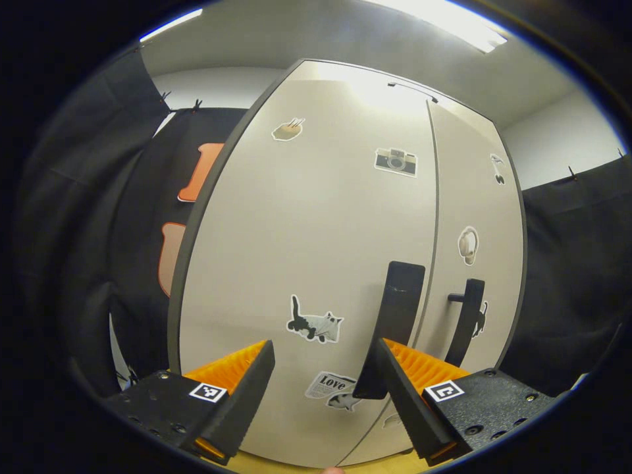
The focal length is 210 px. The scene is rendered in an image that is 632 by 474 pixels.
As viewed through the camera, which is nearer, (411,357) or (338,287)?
(411,357)

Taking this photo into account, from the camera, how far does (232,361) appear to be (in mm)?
100

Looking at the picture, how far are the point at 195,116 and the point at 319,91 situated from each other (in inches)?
33.96

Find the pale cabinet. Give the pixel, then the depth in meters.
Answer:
(315,217), 0.218 meters

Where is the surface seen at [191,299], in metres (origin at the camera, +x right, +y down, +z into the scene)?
(-0.138, 0.077, 0.195)

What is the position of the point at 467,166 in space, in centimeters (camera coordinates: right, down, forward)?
(23.4, -12.6, 24.8)

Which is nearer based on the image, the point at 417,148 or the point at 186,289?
the point at 186,289

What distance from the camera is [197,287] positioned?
0.650 ft

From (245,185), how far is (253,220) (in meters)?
0.05

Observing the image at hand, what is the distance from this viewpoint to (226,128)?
2.459ft

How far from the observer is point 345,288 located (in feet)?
0.66

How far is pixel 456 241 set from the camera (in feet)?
0.71

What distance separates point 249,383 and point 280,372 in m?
0.12

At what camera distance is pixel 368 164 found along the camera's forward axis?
23.7 cm

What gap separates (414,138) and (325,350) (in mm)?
333

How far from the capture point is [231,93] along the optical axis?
0.85 m

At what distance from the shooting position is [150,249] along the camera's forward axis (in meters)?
0.62
